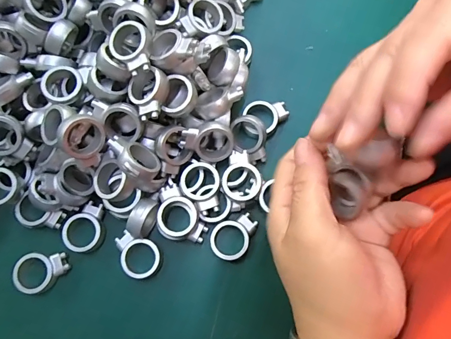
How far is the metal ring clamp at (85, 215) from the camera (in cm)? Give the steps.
Edge pixels: (89, 200), (89, 252)
True size ≈ 3.5 cm
Size in pixels = 252 - 200 = 52 px
Focal length ≈ 360 px
Distance = focal length · true size / size in pixels = 360 · 3.5 / 52 = 24.2 cm
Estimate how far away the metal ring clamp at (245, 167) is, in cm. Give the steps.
Edge pixels: (244, 150), (244, 202)
True size ≈ 3.5 cm
Size in pixels = 202 - 150 = 52 px
Distance = focal length · true size / size in pixels = 360 · 3.5 / 52 = 24.2 cm
